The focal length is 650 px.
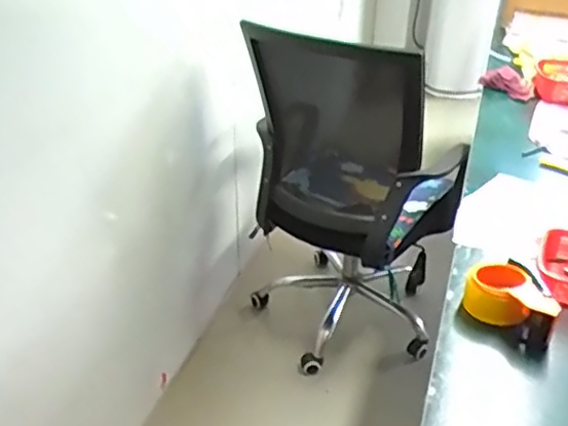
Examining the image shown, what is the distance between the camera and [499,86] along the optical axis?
6.031 ft

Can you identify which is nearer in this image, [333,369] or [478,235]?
[478,235]

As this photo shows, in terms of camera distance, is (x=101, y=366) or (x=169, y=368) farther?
(x=169, y=368)

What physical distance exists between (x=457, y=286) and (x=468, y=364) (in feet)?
0.587

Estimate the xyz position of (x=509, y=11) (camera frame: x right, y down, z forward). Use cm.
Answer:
(86.2, -76.8, 246.1)

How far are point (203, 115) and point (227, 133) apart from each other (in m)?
0.169

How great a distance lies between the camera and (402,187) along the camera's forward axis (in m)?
1.651

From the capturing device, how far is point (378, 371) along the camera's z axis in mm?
2000

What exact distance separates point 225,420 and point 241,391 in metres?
0.104

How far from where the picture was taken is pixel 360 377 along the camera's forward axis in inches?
78.48

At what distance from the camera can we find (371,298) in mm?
2140

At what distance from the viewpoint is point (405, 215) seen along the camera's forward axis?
1765 millimetres

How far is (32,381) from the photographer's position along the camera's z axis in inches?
55.12

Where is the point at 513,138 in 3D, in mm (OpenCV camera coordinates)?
(551, -180, 1551)

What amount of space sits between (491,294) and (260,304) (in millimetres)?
1369

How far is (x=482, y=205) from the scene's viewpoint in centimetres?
125.9

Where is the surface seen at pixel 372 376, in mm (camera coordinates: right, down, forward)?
(273, 504, 1991)

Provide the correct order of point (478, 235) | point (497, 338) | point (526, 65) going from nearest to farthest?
point (497, 338) → point (478, 235) → point (526, 65)

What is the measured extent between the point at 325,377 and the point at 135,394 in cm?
72.3

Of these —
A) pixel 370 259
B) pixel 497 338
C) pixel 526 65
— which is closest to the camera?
pixel 497 338

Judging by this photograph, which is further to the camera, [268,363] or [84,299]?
[268,363]

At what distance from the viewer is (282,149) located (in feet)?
6.161

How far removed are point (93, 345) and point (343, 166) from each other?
39.65 inches
